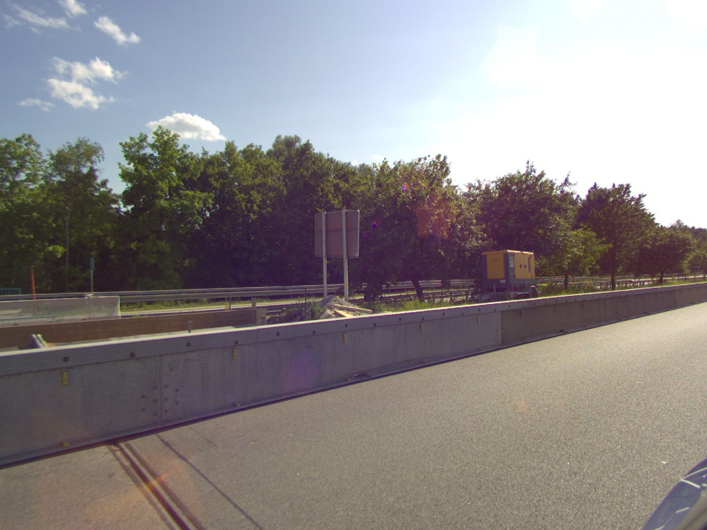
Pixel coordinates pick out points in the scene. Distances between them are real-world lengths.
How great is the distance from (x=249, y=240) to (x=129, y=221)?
10783 mm

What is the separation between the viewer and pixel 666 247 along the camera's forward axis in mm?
39759

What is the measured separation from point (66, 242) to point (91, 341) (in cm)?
2692

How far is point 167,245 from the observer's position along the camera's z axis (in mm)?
27993

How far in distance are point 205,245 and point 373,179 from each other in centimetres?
2051

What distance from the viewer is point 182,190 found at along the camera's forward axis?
29.6 m

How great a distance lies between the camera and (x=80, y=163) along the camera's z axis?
82.7 ft

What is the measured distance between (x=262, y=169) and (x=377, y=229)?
2133 cm

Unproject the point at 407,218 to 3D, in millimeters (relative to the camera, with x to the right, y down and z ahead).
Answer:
(2006, -1692, 16797)

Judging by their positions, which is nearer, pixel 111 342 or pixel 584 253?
pixel 111 342

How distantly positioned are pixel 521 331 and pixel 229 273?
26501 millimetres

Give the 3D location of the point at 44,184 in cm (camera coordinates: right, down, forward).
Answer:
(-1824, -455, 2562)

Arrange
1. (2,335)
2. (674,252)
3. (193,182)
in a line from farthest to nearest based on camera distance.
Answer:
(674,252), (193,182), (2,335)

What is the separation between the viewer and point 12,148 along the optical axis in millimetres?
25455

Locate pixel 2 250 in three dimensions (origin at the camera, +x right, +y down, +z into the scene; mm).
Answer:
(-20645, -827, 25421)

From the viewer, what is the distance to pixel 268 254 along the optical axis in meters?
33.0

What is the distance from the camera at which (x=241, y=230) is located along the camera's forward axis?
32.2 metres

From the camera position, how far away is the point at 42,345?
6.92m

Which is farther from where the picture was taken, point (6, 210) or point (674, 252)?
point (674, 252)

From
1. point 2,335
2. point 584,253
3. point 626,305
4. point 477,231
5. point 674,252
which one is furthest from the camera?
point 674,252

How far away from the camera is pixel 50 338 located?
7919mm

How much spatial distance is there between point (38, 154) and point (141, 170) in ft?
23.6
